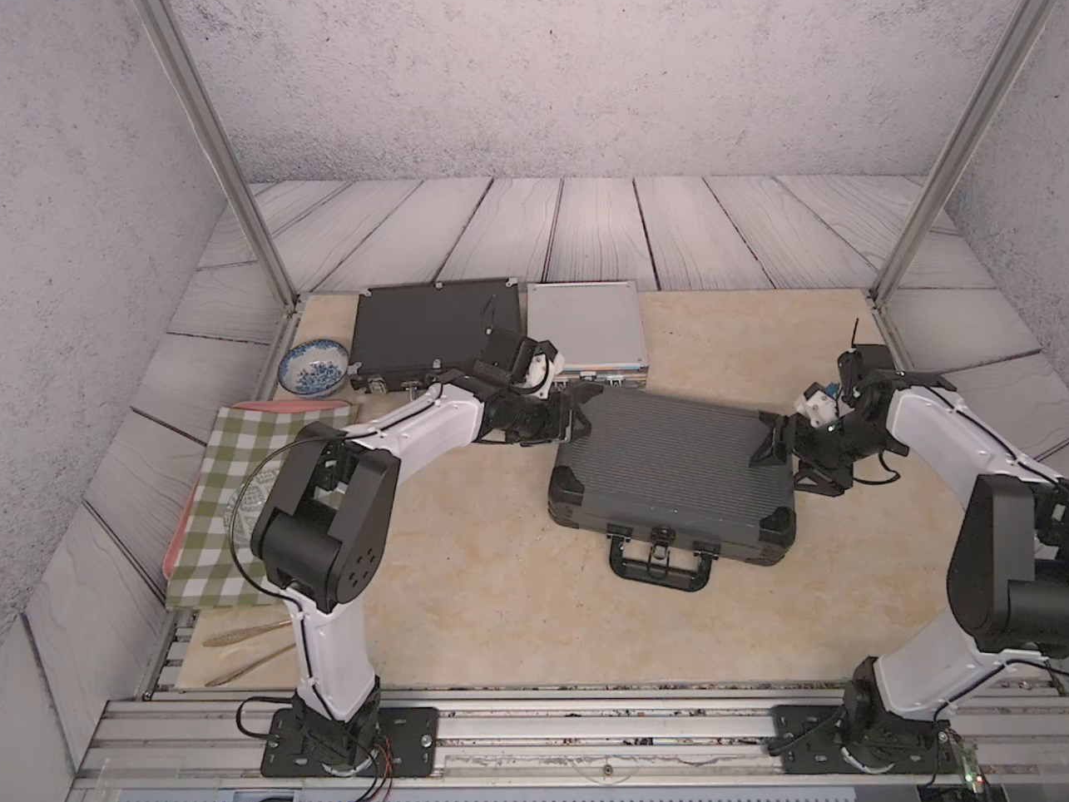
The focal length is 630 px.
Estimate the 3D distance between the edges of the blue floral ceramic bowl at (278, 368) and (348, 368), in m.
0.114
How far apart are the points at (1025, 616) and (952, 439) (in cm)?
15.5
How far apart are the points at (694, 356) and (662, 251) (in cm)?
21.3
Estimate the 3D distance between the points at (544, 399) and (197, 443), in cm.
55.2
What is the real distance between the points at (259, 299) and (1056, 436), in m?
1.298
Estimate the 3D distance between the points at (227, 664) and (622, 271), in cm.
89.2
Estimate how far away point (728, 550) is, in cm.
84.9
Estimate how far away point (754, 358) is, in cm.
114.1
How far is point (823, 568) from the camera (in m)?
0.885
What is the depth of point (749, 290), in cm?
125.4
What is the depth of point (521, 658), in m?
0.812
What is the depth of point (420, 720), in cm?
75.4
